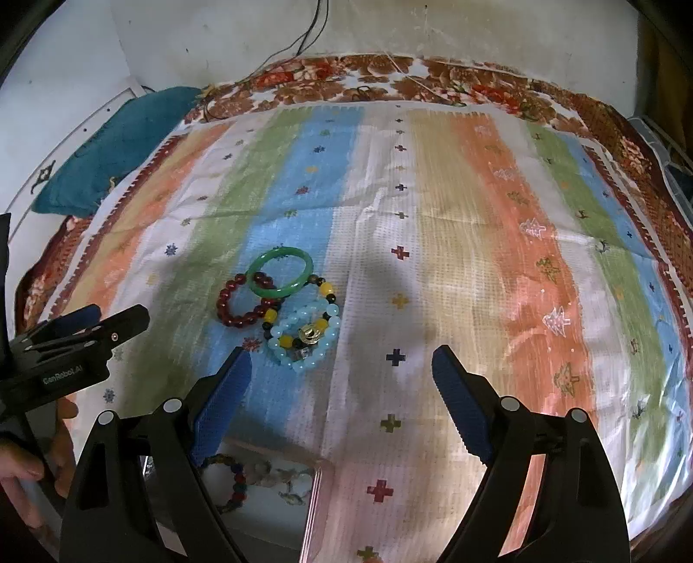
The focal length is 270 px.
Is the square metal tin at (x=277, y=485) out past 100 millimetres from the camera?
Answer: Yes
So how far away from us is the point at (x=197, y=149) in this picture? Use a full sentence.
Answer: Along the camera's viewing axis, the point at (x=197, y=149) is 511 millimetres out.
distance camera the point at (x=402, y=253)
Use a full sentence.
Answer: The point at (x=402, y=253) lies at roughly 280 millimetres from the camera.
